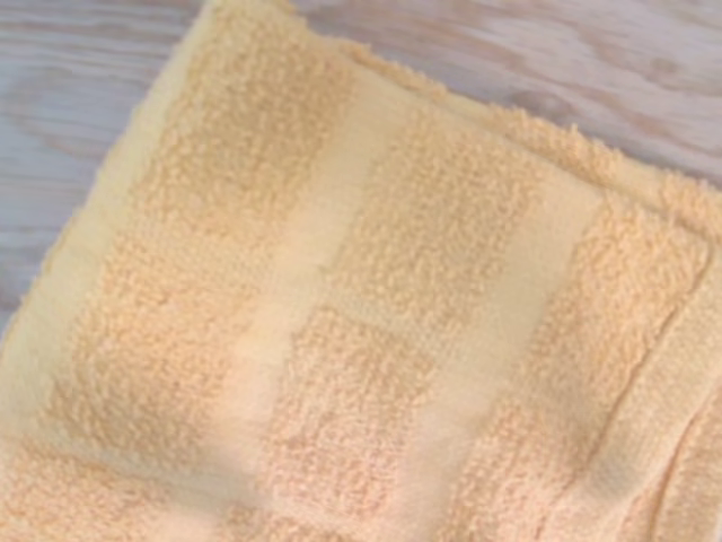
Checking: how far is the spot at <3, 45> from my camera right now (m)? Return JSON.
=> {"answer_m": 0.168}
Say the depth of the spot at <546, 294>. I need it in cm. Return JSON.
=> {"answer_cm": 17.8}
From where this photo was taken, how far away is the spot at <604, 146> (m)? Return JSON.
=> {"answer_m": 0.181}
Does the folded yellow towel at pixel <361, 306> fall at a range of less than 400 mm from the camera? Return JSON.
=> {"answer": true}
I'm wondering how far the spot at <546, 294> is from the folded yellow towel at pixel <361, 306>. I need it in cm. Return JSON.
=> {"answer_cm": 4.9}
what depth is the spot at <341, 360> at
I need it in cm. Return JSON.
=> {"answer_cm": 17.1}
